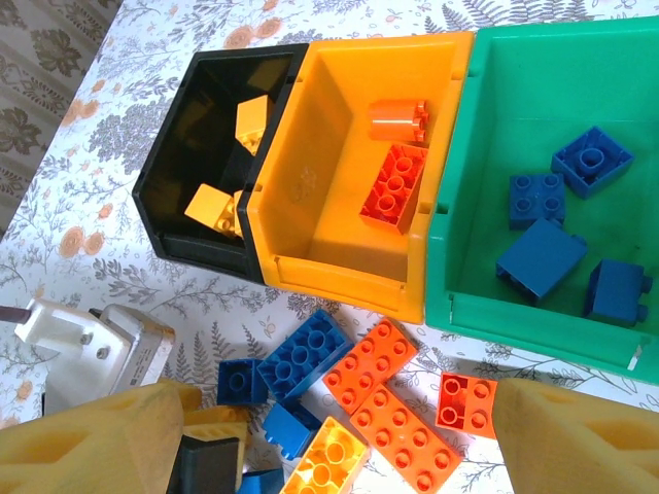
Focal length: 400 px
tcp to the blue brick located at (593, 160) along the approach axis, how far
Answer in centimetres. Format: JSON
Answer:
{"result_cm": 18.1}
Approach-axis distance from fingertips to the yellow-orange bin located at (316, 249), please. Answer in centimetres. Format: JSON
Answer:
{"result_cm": 22.4}
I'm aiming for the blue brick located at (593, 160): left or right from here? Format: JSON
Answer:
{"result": "right"}
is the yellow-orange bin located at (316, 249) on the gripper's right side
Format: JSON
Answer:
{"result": false}
